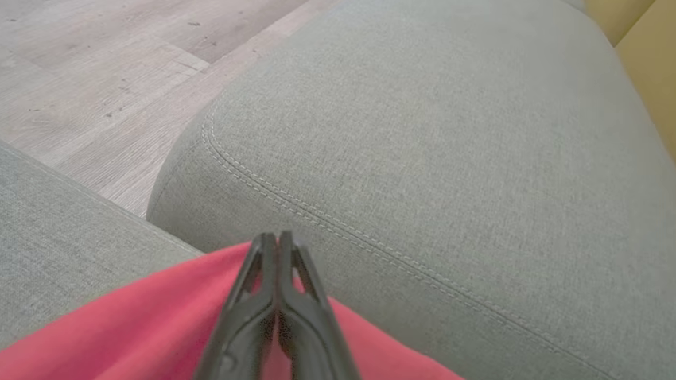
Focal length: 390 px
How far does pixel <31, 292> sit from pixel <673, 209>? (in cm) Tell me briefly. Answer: Around 58.8 centimetres, point to point.
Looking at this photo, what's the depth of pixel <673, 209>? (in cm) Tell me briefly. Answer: About 47.2 centimetres.
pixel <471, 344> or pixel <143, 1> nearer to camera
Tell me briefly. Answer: pixel <471, 344>
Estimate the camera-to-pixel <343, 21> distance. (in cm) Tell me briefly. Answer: The depth is 51.8 centimetres.
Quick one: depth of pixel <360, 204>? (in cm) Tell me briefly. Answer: It's 31.0 centimetres away.
